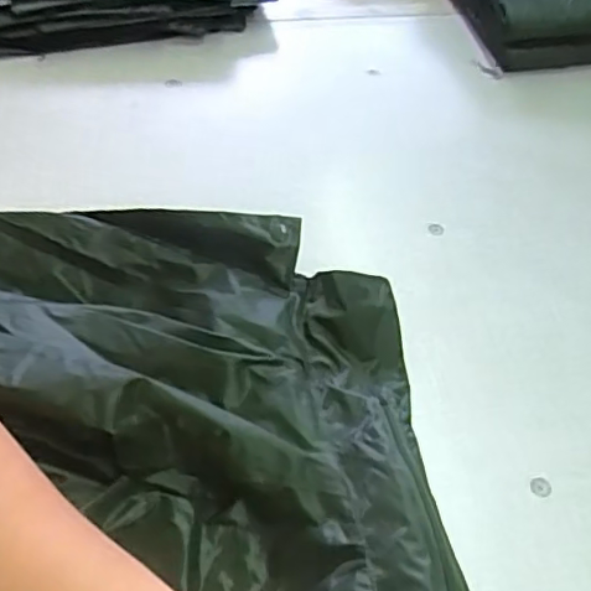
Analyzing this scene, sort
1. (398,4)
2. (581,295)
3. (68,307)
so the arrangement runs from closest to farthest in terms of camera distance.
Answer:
1. (68,307)
2. (581,295)
3. (398,4)

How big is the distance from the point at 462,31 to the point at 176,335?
528 millimetres

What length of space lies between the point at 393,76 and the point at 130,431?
0.509 metres

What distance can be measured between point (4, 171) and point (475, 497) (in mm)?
558

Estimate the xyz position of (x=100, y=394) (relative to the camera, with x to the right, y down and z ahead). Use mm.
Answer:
(-120, 61, 428)

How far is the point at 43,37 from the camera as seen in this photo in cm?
75.3

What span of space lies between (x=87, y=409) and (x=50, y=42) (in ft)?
1.634

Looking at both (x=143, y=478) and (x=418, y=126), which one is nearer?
(x=143, y=478)

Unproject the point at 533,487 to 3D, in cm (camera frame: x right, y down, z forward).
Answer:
(16.4, 13.2, 47.3)

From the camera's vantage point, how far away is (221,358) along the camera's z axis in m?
0.469

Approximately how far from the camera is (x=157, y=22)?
0.773 metres

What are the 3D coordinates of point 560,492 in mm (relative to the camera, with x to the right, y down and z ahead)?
(182, 135, 470)

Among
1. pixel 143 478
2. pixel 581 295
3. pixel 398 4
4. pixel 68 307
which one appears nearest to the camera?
pixel 143 478

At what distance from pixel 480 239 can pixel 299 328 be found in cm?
19.8

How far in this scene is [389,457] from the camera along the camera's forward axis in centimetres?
42.6

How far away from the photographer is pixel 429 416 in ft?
1.643

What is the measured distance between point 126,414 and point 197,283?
13.9 cm

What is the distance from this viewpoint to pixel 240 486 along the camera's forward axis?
16.99 inches

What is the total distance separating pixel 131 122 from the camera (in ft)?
2.387

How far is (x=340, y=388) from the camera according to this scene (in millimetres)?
480

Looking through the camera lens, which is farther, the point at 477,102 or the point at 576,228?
the point at 477,102

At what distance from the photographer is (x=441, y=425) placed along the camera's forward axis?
498 millimetres

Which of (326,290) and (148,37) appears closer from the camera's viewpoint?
(326,290)
